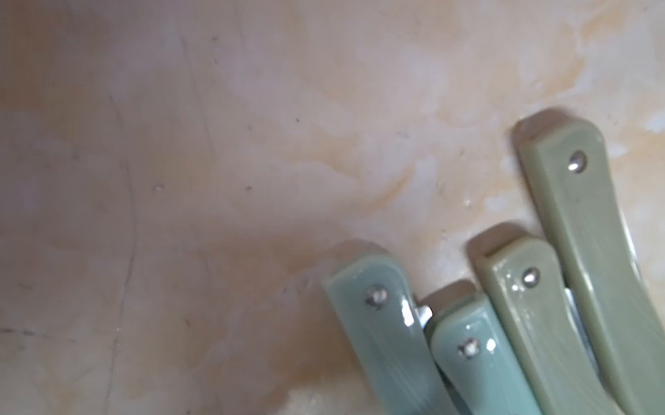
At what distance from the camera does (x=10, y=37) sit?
0.322 ft

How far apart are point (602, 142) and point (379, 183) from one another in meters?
0.06

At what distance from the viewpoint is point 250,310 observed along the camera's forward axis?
10.5 cm

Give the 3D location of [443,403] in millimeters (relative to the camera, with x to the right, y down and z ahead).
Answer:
(33, 54, 99)

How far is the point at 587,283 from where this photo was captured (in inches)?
3.75

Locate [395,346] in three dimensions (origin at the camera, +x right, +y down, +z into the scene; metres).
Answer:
(0.018, 0.037, 0.098)

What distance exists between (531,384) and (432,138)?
75 mm

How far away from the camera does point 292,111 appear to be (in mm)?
99

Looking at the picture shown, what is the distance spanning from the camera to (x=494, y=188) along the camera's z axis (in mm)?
102

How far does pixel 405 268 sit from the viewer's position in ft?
0.34

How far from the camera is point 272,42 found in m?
0.10

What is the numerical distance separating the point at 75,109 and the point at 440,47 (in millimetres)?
94

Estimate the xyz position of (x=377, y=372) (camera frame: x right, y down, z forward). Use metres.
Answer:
(0.013, 0.044, 0.098)

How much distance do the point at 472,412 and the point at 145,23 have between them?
131 mm

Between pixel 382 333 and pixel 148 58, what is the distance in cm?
8.9

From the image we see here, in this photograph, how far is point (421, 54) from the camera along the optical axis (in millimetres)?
98

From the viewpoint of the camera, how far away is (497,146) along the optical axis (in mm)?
100

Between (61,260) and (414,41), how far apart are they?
0.11 m
